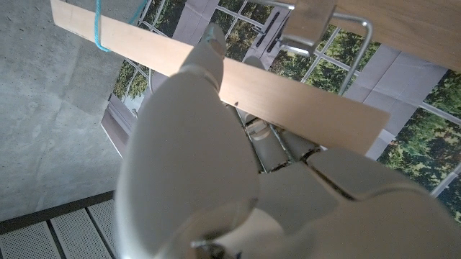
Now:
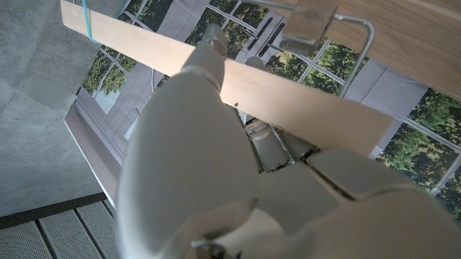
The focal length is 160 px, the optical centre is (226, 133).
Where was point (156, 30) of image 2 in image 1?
[171, 36]
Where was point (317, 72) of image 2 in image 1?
[325, 62]
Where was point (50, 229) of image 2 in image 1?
[97, 215]
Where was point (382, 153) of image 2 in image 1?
[394, 139]
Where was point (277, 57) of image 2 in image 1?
[285, 52]
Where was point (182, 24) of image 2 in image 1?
[194, 27]
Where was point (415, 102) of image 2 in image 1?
[433, 85]
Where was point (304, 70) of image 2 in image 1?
[312, 61]
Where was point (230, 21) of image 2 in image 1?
[238, 20]
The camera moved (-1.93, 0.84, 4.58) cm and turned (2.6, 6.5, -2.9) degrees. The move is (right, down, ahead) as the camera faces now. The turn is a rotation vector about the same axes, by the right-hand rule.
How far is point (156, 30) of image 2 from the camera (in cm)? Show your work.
Match in image 1: (171, 36)
Lens distortion: small, but non-square pixels can throw off triangulation
Depth ≈ 68.8 cm
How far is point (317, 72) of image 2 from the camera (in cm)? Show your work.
Match in image 1: (325, 62)
Lens distortion: small, but non-square pixels can throw off triangulation
Depth ≈ 47.9 cm
